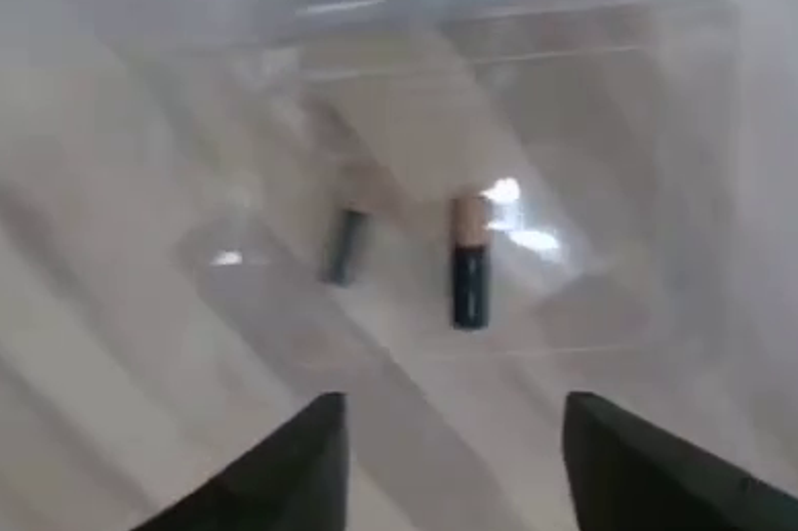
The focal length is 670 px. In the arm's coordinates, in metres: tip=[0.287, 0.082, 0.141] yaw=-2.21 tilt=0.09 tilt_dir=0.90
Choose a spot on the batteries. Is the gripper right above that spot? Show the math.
Batteries: pixel (466, 288)
Going straight down, the gripper lands at: (466, 215)
Gap right in the picture: about 0.001 m
Gap up in the picture: about -0.028 m
Picture right, in the arm's axes = (cos(yaw), sin(yaw)) = (cos(-2.21), sin(-2.21)) = (-0.597, -0.803)
Picture up, in the arm's axes = (-sin(yaw), cos(yaw)) = (0.803, -0.597)
Move = gap right * picture right + gap up * picture up = 0.001 * (-0.597, -0.803) + (-0.028) * (0.803, -0.597) = (-0.023, 0.016) m
Goal = tip + move = (0.287, 0.082) + (-0.023, 0.016) = (0.264, 0.098) m
Length of the move = sqrt((-0.023)^2 + 0.016^2) = 0.028 m
Lined up (within 0.02 m)? 0.028 >= 0.02, so no
